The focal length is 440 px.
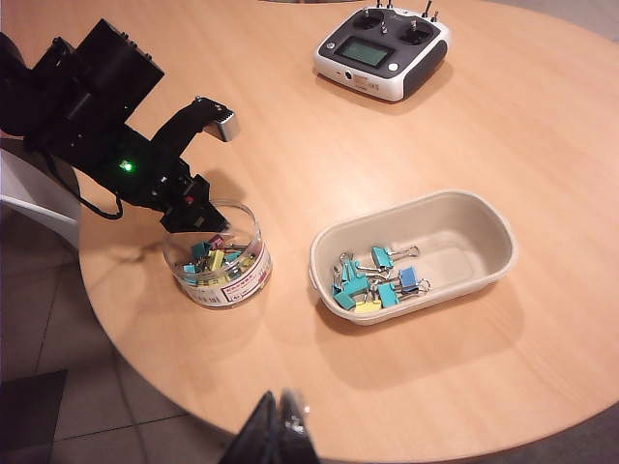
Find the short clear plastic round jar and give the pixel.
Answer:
(218, 264)

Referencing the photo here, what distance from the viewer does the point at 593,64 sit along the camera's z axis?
628 millimetres

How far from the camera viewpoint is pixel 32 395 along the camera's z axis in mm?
1272

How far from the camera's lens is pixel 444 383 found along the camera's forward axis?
0.39 m

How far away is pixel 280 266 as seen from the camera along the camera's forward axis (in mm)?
487

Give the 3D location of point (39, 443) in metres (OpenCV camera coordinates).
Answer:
(-0.744, 0.574, 1.184)

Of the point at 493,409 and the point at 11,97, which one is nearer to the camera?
the point at 11,97

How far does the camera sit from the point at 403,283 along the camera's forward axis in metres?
0.43

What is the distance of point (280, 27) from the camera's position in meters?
0.83

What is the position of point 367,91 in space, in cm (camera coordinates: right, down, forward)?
(7.6, -20.4, 64.6)

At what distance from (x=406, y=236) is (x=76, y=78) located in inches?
13.18

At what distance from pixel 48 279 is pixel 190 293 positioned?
1.33m

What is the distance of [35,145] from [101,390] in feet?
3.65

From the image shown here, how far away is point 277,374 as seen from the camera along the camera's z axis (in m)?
0.41

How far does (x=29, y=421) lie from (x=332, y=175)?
47.73 inches

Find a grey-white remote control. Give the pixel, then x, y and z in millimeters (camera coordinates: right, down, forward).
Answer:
(384,53), at (100, -255, 637)

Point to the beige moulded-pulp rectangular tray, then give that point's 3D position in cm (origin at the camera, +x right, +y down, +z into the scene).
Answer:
(484, 242), at (17.1, 1.2, 44.6)

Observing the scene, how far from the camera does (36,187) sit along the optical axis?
0.81m

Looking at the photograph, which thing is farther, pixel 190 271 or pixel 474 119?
pixel 474 119

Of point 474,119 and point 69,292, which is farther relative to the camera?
point 69,292
